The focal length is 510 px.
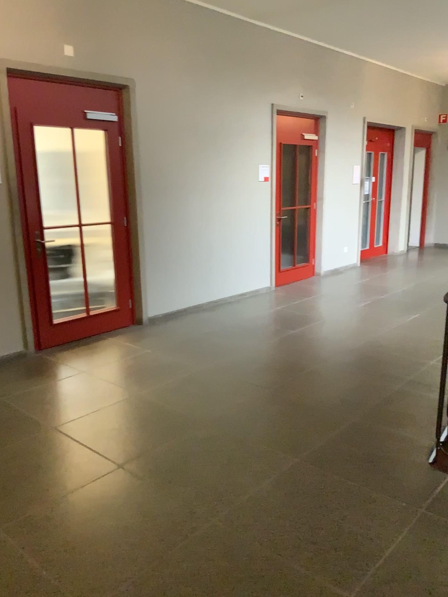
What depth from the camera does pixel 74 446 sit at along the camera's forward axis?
2.99 metres

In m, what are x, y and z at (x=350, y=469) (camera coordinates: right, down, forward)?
(0.67, 0.91, 2.72)

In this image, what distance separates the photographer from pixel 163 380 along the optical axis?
3.97 m

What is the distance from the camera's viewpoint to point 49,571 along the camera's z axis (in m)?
2.04

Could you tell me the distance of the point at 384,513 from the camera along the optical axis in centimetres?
236

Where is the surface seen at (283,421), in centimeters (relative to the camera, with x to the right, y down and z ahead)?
(38, 79, 328)

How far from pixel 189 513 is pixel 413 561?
97 cm

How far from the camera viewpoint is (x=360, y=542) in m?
2.17

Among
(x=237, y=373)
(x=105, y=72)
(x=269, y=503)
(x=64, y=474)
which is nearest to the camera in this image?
(x=269, y=503)

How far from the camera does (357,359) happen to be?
14.3 ft

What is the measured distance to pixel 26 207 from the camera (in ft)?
14.4

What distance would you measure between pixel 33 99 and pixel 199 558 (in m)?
3.85

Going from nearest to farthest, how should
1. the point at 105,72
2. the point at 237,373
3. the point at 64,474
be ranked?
the point at 64,474 → the point at 237,373 → the point at 105,72

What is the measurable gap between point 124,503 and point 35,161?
318cm

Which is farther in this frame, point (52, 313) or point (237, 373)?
point (52, 313)

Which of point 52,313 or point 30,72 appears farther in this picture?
point 52,313

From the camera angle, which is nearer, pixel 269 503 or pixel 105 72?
pixel 269 503

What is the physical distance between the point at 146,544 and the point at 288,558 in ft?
1.96

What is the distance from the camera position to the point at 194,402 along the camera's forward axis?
3.58 meters

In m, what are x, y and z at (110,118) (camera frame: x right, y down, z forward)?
(-1.09, -1.72, 4.88)

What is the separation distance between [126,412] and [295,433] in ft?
3.69

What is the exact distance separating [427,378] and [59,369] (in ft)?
9.62

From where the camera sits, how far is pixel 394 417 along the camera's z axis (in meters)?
3.32
